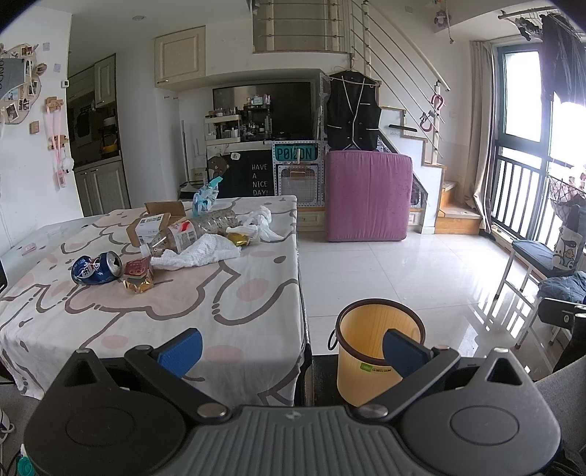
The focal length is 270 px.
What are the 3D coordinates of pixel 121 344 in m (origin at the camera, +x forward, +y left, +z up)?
(0.311, 0.235, -0.104)

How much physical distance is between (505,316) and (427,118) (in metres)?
1.737

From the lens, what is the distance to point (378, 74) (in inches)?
67.96

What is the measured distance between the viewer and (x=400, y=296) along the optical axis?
5.328 feet

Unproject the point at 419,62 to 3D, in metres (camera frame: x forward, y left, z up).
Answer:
(1.669, -1.092, 1.778)

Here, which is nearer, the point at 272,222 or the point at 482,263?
the point at 272,222

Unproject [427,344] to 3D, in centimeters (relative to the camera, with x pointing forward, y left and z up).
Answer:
(125.6, -69.3, -39.3)

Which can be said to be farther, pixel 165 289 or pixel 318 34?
pixel 318 34

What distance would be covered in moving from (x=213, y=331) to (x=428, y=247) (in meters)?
2.286

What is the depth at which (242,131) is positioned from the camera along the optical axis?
2165 millimetres

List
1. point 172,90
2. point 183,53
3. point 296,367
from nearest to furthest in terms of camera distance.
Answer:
point 296,367, point 183,53, point 172,90

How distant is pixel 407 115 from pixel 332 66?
0.751 m

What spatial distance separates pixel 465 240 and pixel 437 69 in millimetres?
1832

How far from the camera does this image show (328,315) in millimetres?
1496

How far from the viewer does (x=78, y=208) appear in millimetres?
1199

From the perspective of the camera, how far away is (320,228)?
8.007 ft

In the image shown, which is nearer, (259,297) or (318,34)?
(259,297)

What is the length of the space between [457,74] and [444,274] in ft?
7.256

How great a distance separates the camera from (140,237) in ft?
1.858

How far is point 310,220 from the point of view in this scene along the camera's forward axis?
2.405 m

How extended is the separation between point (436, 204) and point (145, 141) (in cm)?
275.9

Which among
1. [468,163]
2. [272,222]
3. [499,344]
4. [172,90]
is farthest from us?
[468,163]

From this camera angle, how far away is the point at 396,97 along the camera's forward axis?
72.82 inches
